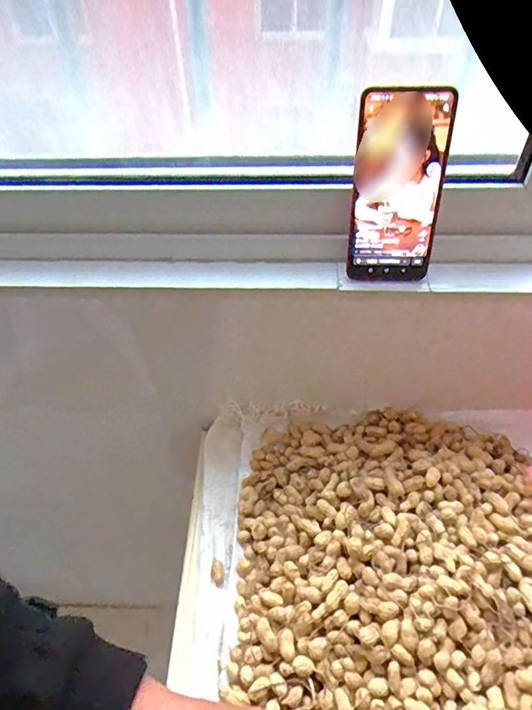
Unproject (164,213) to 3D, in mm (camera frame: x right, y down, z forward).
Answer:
(-99, -138, 465)

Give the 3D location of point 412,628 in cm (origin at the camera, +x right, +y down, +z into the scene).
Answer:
(12.7, 23.8, 41.7)

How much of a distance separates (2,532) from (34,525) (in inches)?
2.29

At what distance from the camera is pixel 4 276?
51.5 centimetres

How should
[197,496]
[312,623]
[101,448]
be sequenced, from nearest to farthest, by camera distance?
[312,623] → [197,496] → [101,448]

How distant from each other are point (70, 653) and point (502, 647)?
1.133 feet

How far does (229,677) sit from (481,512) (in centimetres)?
29.0

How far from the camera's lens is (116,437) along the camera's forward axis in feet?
3.027

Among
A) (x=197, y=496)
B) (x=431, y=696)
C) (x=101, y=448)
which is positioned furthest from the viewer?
(x=101, y=448)

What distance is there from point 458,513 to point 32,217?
531 mm

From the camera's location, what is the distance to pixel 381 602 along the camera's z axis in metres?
0.431

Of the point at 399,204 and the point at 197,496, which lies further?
the point at 197,496

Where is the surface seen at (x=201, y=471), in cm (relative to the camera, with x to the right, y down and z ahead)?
(-7.9, 14.2, 58.7)

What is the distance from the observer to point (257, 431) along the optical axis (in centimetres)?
61.2

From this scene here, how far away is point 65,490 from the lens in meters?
0.983

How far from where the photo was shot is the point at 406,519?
0.478 metres

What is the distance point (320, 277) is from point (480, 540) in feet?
0.975

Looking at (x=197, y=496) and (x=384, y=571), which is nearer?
(x=384, y=571)

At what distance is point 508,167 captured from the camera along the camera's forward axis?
44.4cm

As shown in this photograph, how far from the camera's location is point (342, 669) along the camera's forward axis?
420 mm

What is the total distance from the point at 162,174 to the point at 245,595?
16.64 inches

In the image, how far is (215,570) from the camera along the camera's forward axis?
1.644 feet

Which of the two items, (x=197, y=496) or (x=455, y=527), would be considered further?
(x=197, y=496)
